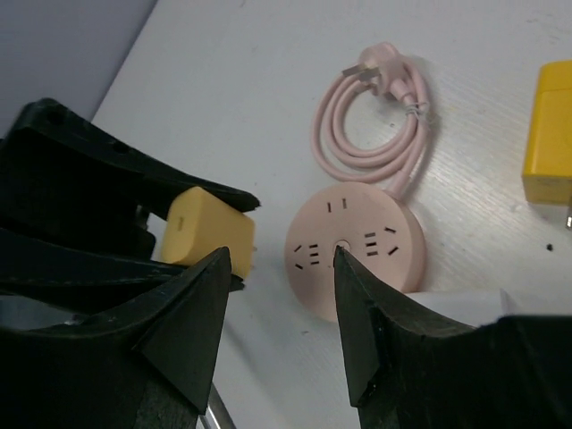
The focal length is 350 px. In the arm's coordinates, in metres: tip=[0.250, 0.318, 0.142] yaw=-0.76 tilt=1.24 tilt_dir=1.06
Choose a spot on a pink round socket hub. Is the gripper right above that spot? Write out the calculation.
Pink round socket hub: pixel (350, 214)
Spot straight below the gripper: (395, 281)
Error right in the picture ≈ -0.018 m
Error up in the picture ≈ 0.045 m
Picture right, in the arm's axes = (cos(yaw), sin(yaw)) = (cos(-0.76), sin(-0.76)) = (0.725, -0.689)
Picture up, in the arm's axes = (-sin(yaw), cos(yaw)) = (0.689, 0.725)
Move = error right × picture right + error up × picture up = -0.018 × (0.725, -0.689) + 0.045 × (0.689, 0.725) = (0.018, 0.045) m
Goal = tip + move = (0.250, 0.318) + (0.018, 0.045) = (0.268, 0.363) m
Distance to move = √(0.018² + 0.045²) = 0.048 m
Lined up (within 0.02 m)? 0.048 ≥ 0.02, so no
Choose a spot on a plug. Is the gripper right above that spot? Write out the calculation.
Plug: pixel (380, 69)
Spot straight below the gripper: (395, 281)
Error right in the picture ≈ 0.014 m, ignoring height (the point only appears left of the landing spot because of the viewpoint)
Error up in the picture ≈ 0.149 m
Picture right, in the arm's axes = (cos(yaw), sin(yaw)) = (cos(-0.76), sin(-0.76)) = (0.725, -0.689)
Picture up, in the arm's axes = (-sin(yaw), cos(yaw)) = (0.689, 0.725)
Move = error right × picture right + error up × picture up = 0.014 × (0.725, -0.689) + 0.149 × (0.689, 0.725) = (0.113, 0.098) m
Goal = tip + move = (0.250, 0.318) + (0.113, 0.098) = (0.363, 0.416) m
Distance to move = √(0.113² + 0.098²) = 0.150 m
Lined up (within 0.02 m)? 0.150 ≥ 0.02, so no
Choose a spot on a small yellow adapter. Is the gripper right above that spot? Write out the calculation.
Small yellow adapter: pixel (203, 223)
Spot straight below the gripper: (395, 281)
Error right in the picture ≈ -0.048 m
Error up in the picture ≈ 0.021 m
Picture right, in the arm's axes = (cos(yaw), sin(yaw)) = (cos(-0.76), sin(-0.76)) = (0.725, -0.689)
Picture up, in the arm's axes = (-sin(yaw), cos(yaw)) = (0.689, 0.725)
Move = error right × picture right + error up × picture up = -0.048 × (0.725, -0.689) + 0.021 × (0.689, 0.725) = (-0.020, 0.048) m
Goal = tip + move = (0.250, 0.318) + (-0.020, 0.048) = (0.230, 0.366) m
Distance to move = √((-0.020)² + 0.048²) = 0.052 m
Lined up (within 0.02 m)? 0.052 ≥ 0.02, so no
